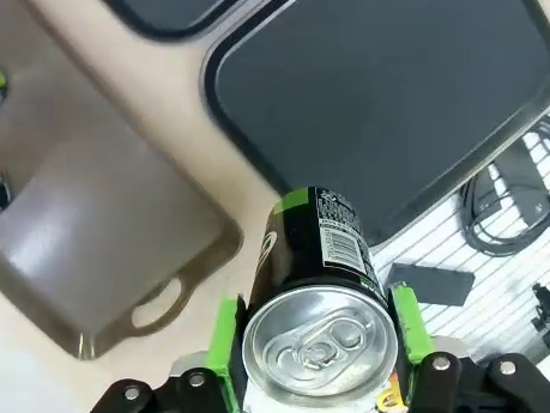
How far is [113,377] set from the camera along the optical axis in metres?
0.53

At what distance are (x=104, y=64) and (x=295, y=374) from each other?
353 mm

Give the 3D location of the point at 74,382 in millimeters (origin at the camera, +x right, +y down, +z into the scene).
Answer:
(-284, 248, 533)

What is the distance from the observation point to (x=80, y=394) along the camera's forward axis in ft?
1.78

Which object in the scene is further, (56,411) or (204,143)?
(56,411)

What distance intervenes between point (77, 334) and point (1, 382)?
0.20m

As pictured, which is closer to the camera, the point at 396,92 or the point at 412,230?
the point at 396,92

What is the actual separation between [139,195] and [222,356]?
13.39 inches

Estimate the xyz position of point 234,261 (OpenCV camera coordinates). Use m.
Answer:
(-0.044, 0.060, 0.466)

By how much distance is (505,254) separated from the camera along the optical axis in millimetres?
663

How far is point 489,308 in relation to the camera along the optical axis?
72.4cm

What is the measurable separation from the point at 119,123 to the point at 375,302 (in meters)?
0.35

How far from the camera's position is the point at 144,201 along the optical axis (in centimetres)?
43.3

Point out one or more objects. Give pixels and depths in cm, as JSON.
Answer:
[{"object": "can", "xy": [319, 246], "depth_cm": 15.1}]

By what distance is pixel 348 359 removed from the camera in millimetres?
129

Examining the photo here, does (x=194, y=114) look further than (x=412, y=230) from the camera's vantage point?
No

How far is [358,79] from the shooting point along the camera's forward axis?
40.0 cm

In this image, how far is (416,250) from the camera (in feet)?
2.14
